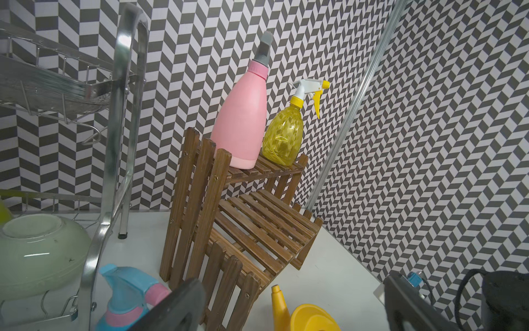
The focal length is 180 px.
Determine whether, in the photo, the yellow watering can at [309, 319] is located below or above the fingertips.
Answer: Below
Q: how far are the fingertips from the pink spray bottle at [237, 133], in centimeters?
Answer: 22.0 cm
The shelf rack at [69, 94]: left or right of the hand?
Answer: Left
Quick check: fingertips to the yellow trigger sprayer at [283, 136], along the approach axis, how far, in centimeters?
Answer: 33.9 cm
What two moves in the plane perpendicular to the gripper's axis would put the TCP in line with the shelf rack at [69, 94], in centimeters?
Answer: Left by 17.9 cm; up by 7.3 cm
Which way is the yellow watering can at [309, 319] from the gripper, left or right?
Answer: Right
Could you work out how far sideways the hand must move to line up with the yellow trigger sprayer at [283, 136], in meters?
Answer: Right by 0.019 m
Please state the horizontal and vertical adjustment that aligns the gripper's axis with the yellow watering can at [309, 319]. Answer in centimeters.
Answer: Right by 5.2 cm; down by 23.2 cm
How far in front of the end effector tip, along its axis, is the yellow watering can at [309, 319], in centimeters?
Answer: 10.0 cm
